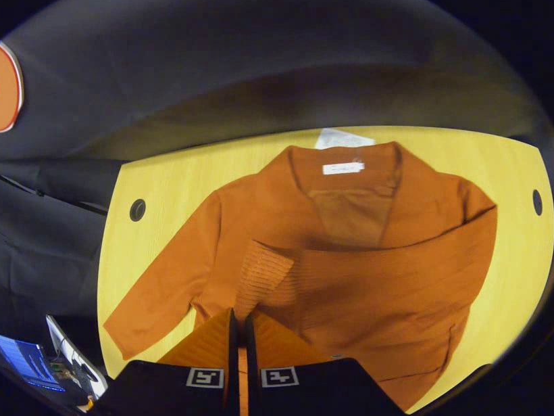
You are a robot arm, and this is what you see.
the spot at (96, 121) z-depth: 19 centimetres.
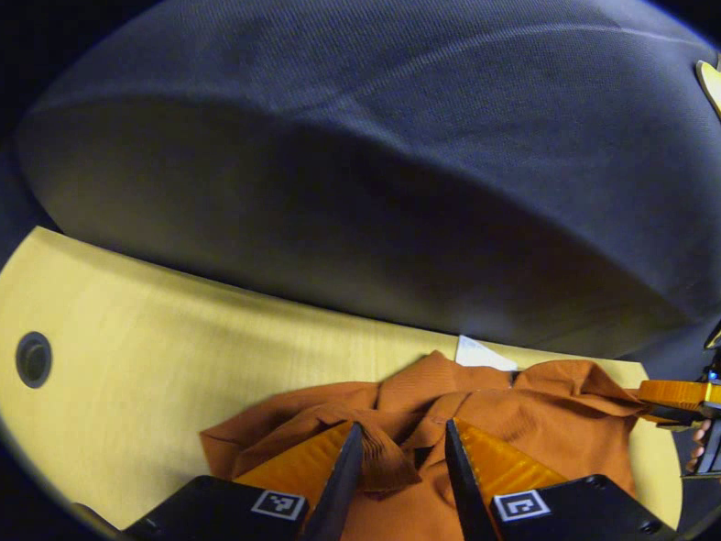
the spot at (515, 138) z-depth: 9 centimetres.
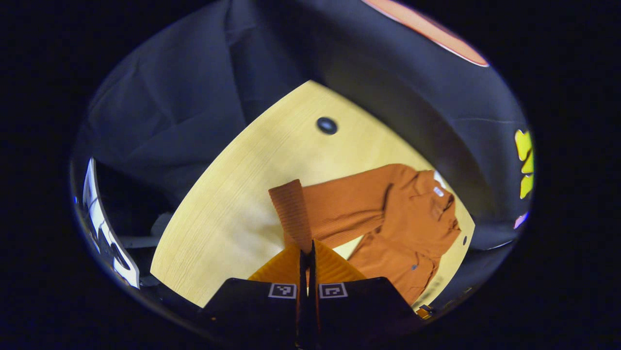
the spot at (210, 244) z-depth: 22 centimetres.
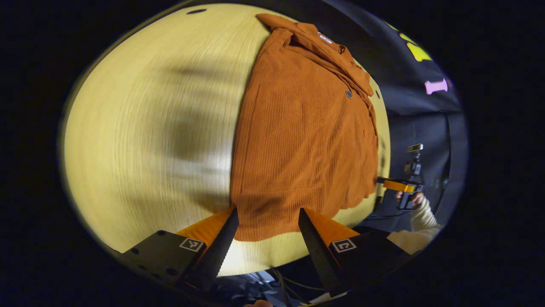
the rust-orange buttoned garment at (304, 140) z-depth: 17 centimetres.
